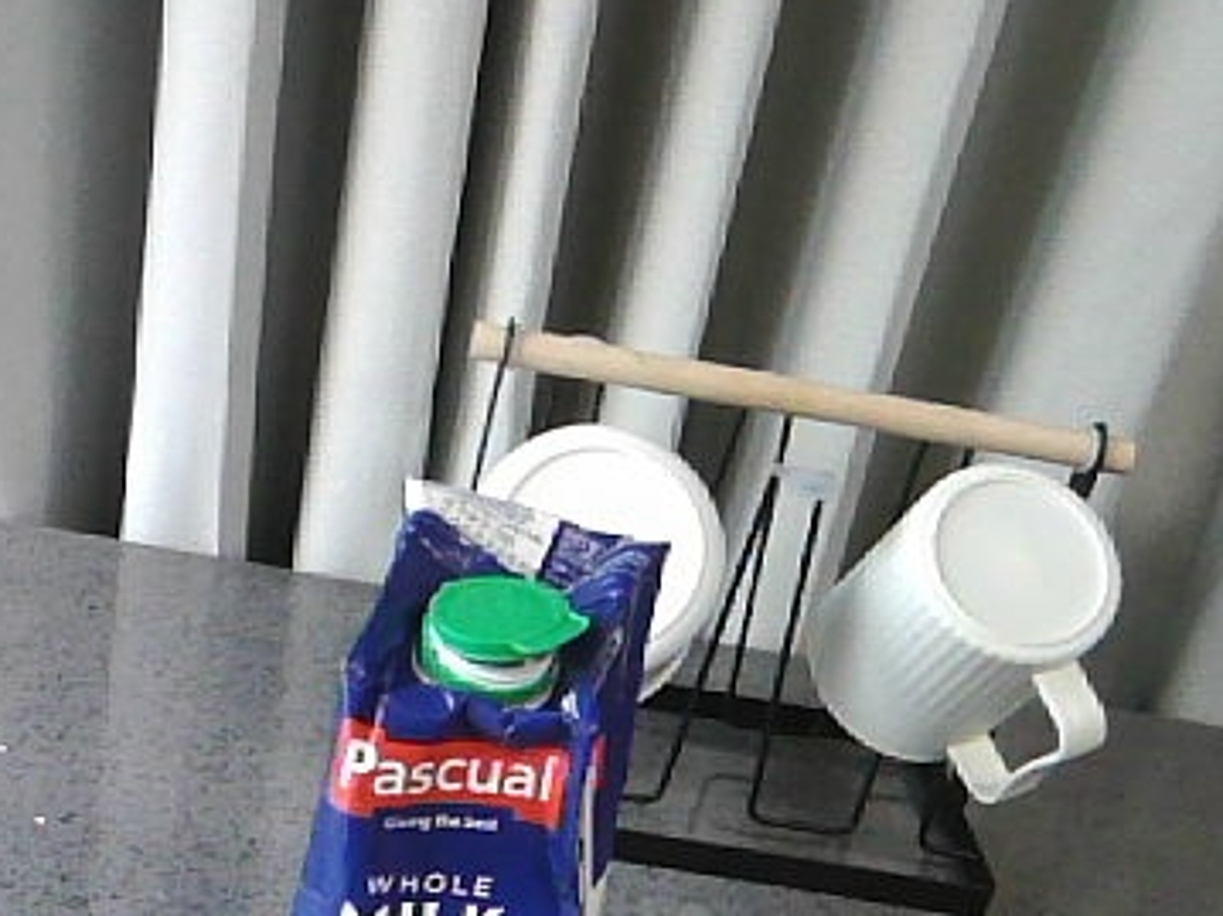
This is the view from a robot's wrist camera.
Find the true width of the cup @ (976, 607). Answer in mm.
116 mm
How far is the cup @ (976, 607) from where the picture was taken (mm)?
566 mm
